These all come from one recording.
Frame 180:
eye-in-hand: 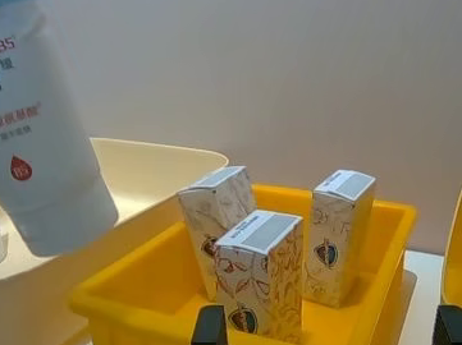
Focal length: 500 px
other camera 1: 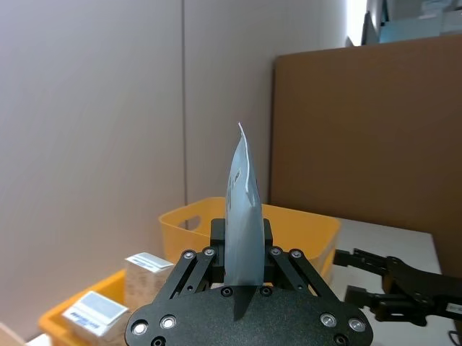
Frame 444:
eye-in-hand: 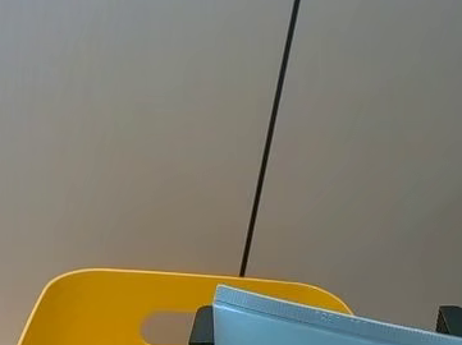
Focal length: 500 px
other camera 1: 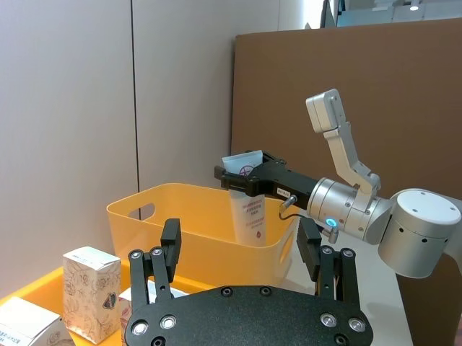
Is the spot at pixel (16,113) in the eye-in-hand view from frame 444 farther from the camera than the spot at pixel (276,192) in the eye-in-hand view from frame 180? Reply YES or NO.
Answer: NO
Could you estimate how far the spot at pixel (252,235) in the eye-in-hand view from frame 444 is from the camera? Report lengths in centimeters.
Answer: 39.2 cm
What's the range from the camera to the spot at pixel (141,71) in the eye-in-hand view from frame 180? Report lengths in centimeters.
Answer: 61.7 cm
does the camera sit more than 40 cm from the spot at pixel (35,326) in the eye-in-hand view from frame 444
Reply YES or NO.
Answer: NO
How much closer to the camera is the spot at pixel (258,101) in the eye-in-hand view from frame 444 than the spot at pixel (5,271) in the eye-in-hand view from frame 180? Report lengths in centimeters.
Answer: 13.5 cm
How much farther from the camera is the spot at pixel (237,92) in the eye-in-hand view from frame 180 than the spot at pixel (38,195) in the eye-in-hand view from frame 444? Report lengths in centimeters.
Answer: 20.3 cm
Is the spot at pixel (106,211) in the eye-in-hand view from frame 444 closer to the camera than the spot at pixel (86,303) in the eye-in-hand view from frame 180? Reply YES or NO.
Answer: NO
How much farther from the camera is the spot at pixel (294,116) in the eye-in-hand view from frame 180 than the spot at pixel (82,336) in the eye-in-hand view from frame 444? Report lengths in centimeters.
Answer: 18.9 cm
